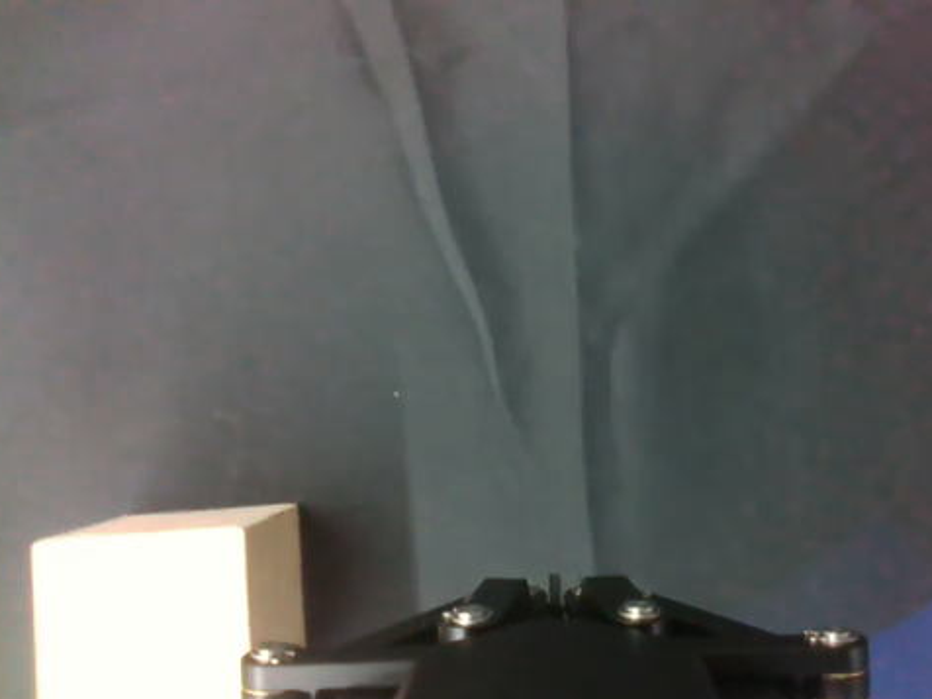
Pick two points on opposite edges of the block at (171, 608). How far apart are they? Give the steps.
True span ≈ 7.8 cm
Opposite edges: (34, 615), (302, 602)
Span in the image = √((302 − 34)² + (615 − 602)²) = 268 px
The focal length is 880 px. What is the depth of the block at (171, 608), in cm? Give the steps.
Depth = focal length × true span / span in the image = 880 × 7.8 / 268 = 25.6 cm
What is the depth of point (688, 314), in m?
0.31
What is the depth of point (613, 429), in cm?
31.1
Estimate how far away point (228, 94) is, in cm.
31.4
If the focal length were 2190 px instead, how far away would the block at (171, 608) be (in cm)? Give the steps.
Depth = focal length × true span / span in the image = 2190 × 7.8 / 268 = 63.7 cm
